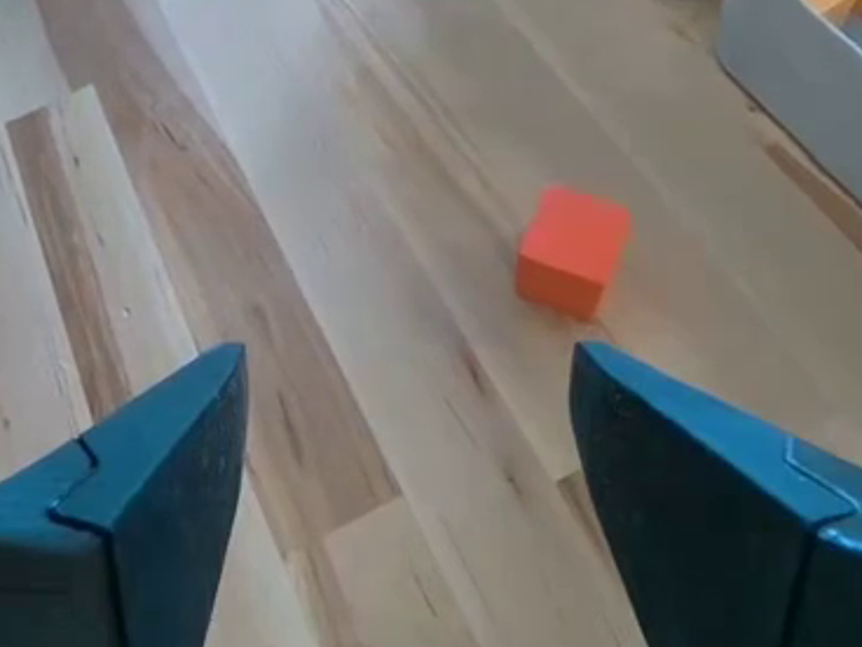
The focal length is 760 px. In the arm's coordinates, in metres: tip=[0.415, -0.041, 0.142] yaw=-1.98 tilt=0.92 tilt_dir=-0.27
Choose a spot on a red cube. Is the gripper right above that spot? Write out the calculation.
Red cube: at (572, 252)
Going straight down, the gripper lands at: (463, 550)
Offset right in the picture ~ 0.042 m
Offset up in the picture ~ 0.085 m
Picture right, in the arm's axes = (cos(yaw), sin(yaw)) = (cos(-1.98), sin(-1.98)) = (-0.398, -0.917)
Picture up, in the arm's axes = (-sin(yaw), cos(yaw)) = (0.917, -0.398)
Move = offset right * picture right + offset up * picture up = 0.042 * (-0.398, -0.917) + 0.085 * (0.917, -0.398) = (0.061, -0.072) m
Target = tip + move = (0.415, -0.041) + (0.061, -0.072) = (0.476, -0.113) m
Distance to move = sqrt(0.061**2 + (-0.072)**2) = 0.094 m
Lined up (within 0.02 m)? 0.094 >= 0.02, so no
